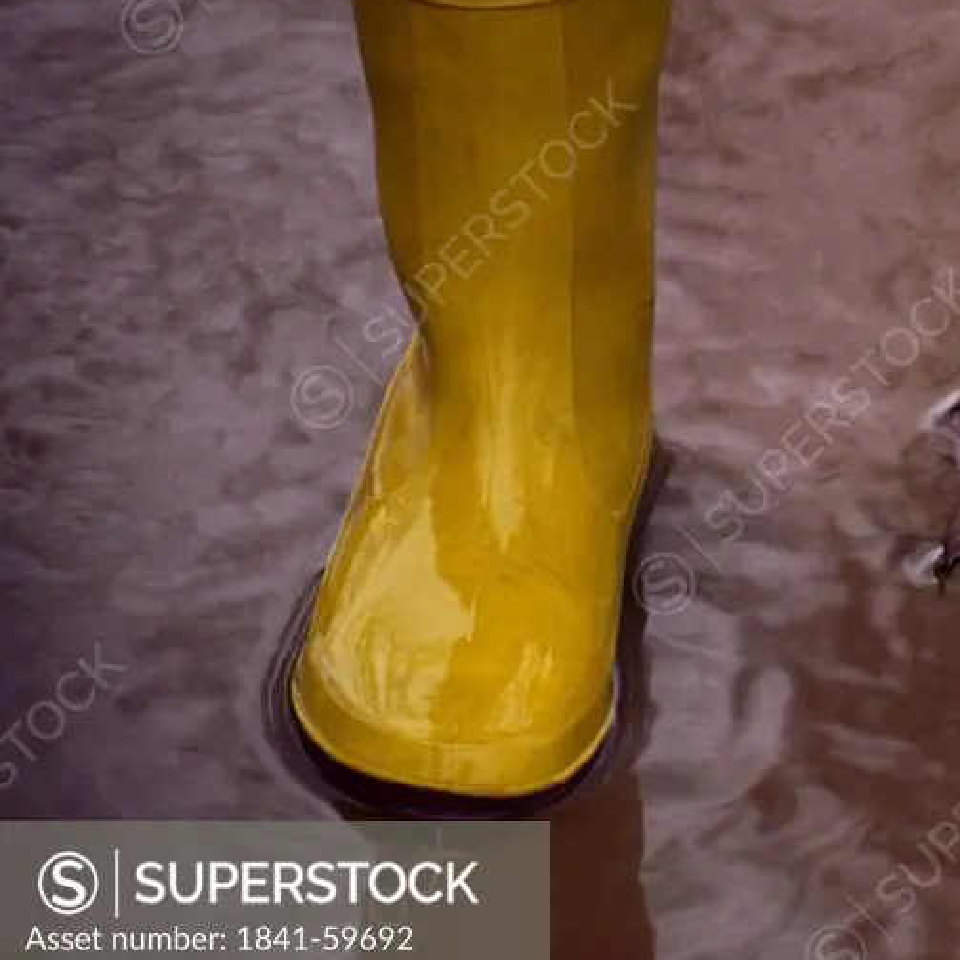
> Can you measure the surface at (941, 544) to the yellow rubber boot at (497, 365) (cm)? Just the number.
17.6
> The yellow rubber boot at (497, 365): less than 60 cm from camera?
nope
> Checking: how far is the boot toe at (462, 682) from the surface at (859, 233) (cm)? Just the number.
28.9
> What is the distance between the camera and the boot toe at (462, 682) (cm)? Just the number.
107.9
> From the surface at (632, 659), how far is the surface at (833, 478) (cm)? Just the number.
10.7
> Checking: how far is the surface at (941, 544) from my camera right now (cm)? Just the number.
119.3
